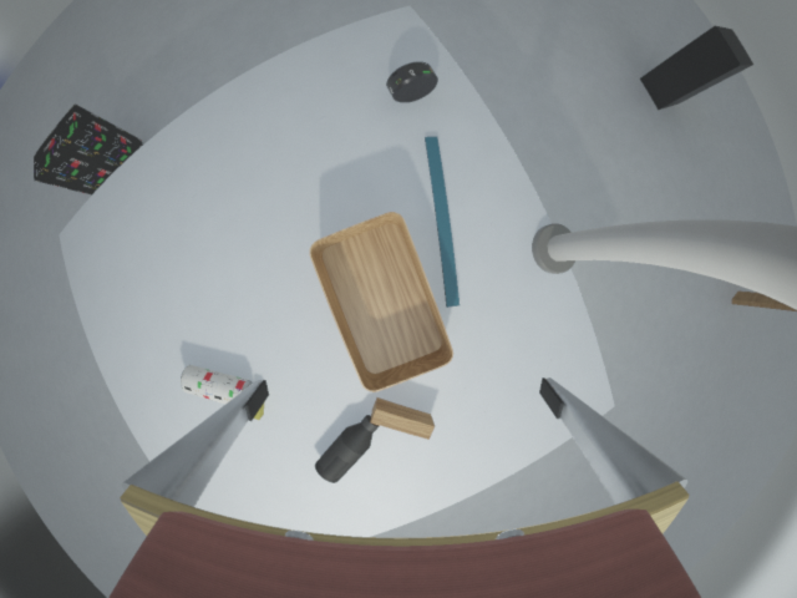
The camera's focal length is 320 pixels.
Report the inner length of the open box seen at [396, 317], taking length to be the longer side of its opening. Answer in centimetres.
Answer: 22.5
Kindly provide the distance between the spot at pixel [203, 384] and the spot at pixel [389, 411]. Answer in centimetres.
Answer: 32.3
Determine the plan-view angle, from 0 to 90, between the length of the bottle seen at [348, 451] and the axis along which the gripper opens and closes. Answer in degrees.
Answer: 51
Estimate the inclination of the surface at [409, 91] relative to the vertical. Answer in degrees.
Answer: 0
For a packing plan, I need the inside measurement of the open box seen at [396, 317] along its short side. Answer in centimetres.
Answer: 13.5
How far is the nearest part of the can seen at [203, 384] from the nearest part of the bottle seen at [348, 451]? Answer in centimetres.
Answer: 15.4
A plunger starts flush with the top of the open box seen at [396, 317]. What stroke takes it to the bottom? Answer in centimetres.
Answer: 8.4
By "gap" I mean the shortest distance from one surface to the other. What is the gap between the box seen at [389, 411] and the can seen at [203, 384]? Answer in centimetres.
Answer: 21.5
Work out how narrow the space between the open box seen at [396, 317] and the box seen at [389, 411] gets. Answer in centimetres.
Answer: 4.1
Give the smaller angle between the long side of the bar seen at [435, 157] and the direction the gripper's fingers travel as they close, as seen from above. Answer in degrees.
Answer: 84
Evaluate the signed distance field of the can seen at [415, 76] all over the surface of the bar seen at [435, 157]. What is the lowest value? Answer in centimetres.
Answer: 7.6
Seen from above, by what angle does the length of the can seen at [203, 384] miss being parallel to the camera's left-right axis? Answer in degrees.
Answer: 9
